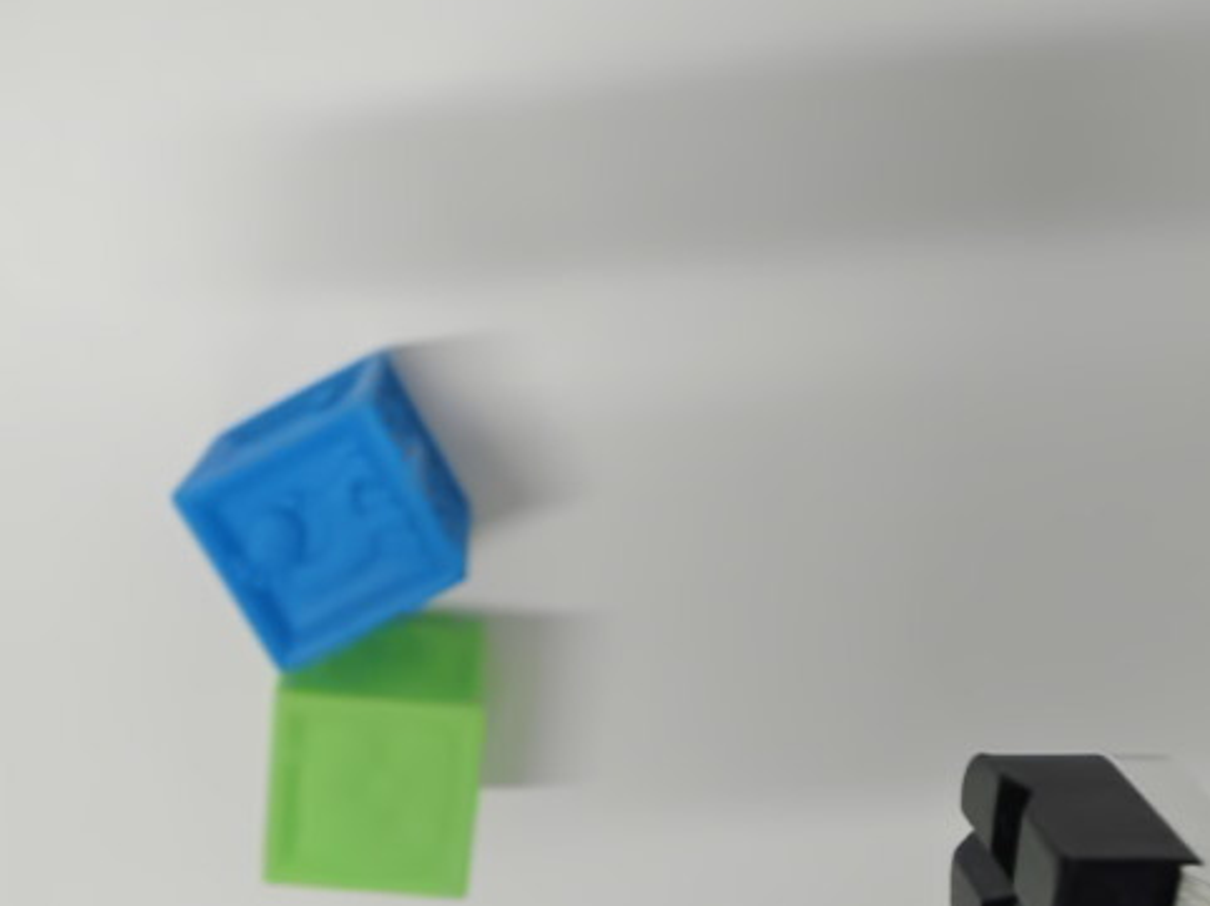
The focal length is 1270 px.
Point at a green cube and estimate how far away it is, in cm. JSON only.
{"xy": [380, 724], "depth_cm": 31.7}
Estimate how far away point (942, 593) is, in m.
0.363
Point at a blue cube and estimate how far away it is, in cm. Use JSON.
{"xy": [325, 505], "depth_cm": 30.6}
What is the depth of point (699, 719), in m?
0.374
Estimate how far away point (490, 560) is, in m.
0.361
